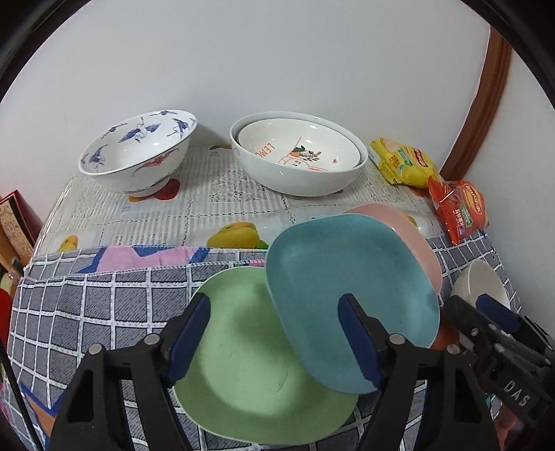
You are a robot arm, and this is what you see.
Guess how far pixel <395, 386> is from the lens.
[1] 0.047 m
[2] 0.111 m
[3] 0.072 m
1
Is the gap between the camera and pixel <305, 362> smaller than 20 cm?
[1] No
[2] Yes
2
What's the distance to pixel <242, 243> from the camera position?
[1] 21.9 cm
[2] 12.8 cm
1
